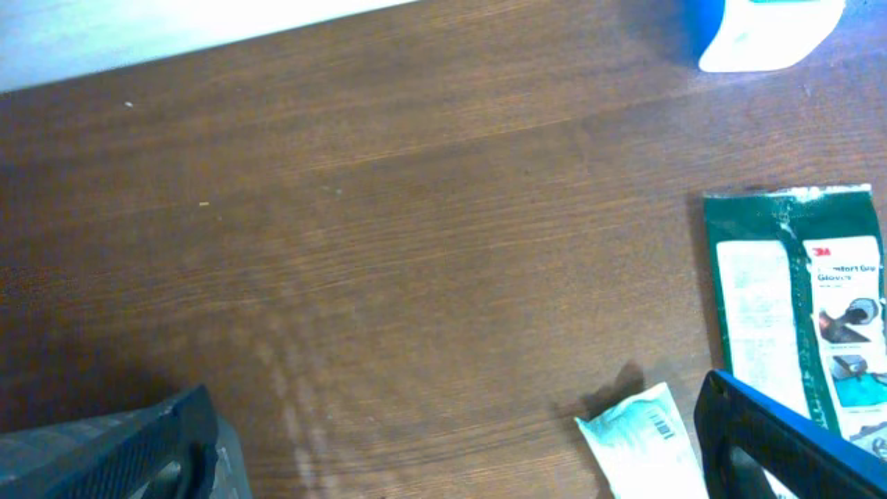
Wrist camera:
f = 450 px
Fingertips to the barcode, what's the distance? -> 12.5 in
